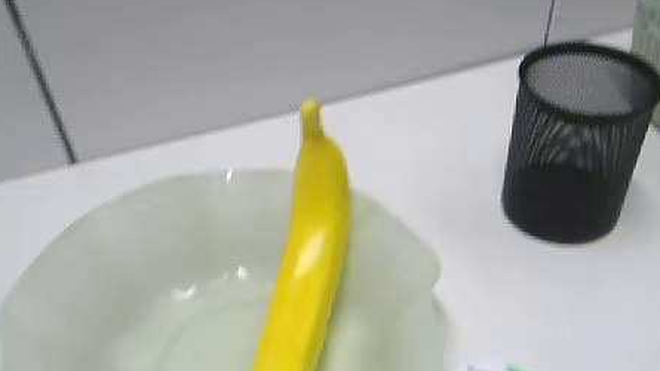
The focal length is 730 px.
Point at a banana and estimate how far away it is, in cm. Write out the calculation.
Position in the image: (312, 266)
Opposite edges: (281, 269), (338, 280)
Size in pixels = √((338 - 281)² + (280 - 269)²) = 58 px
Real size ≈ 3.0 cm
Distance from the camera = focal length × real size / size in pixels = 730 × 3.0 / 58 = 37.8 cm
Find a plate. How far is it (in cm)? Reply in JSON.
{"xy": [131, 325], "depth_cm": 39.6}
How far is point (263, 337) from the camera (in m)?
0.366
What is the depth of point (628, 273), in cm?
44.4
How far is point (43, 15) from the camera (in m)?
0.439
